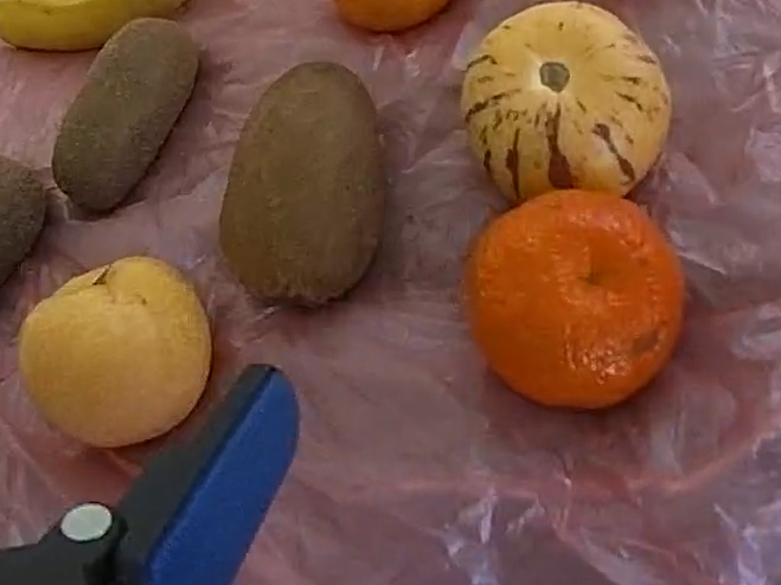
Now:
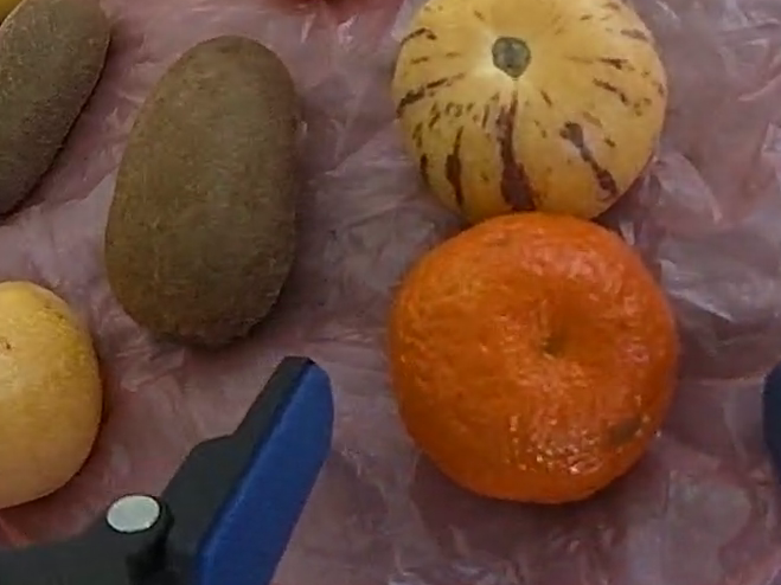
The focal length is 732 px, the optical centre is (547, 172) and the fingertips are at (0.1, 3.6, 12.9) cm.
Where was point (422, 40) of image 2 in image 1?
[486, 64]
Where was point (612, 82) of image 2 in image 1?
[631, 94]
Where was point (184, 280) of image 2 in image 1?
[297, 246]
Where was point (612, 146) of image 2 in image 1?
[631, 142]
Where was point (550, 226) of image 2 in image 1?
[588, 197]
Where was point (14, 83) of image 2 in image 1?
[122, 97]
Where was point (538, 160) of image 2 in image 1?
[577, 151]
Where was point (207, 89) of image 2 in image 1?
[311, 101]
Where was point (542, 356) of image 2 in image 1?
[586, 285]
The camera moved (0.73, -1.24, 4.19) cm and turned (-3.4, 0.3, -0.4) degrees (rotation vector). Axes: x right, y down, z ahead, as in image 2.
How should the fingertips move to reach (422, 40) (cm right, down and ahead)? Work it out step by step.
Same point in image 1: (486, 64)
Lens distortion: small
With the camera's turn undone = (486, 64) rotated by (3.4, -0.3, 0.4) degrees = (482, 19)
Disparity in x = 482 - 422 = 60 px
Pixels from centre = 482 - 547 = -65 px
Depth = (focal length · move right - pixels from centre · move ahead) / disparity = (732 · 0.73 - (-65) · 4.19) / 60 = (534.36 - (-272.35)) / 60 = 806.71 / 60 = 13.4 cm
Right of the camera = (x - centre x) · depth / focal length = (422 - 547) · 13.4 / 732 = -2.3 cm
Down from the camera = (y - centre y) · depth / focal length = (40 - 172) · 13.4 / 732 = -2.4 cm
Offset = (right, down, depth) - fingertips = (-2.3, -2.4, 13.4) - (0.1, 3.6, 12.9) = (-2.4, -6.0, 0.5) cm
Would the fingertips close on that exact spot? no
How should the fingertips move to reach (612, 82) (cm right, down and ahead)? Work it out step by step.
Same point in image 1: (631, 94)
Lens distortion: small
With the camera's turn undone = (631, 94) rotated by (3.4, -0.3, 0.4) degrees = (628, 50)
Disparity in y = 50 - 82 = -32 px
Pixels from centre = 50 - 172 = -122 px
Depth = (focal length · move down - pixels from centre · move ahead) / disparity = (732 · (-1.24) - (-122) · 4.19) / (-32) = (-907.68 - (-511.18)) / (-32) = -396.5 / (-32) = 12.4 cm
Right of the camera = (x - centre x) · depth / focal length = (612 - 547) · 12.4 / 732 = 1.1 cm
Down from the camera = (y - centre y) · depth / focal length = (82 - 172) · 12.4 / 732 = -1.5 cm
Offset = (right, down, depth) - fingertips = (1.1, -1.5, 12.4) - (0.1, 3.6, 12.9) = (1.0, -5.1, -0.5) cm
Would the fingertips close on that exact spot? no
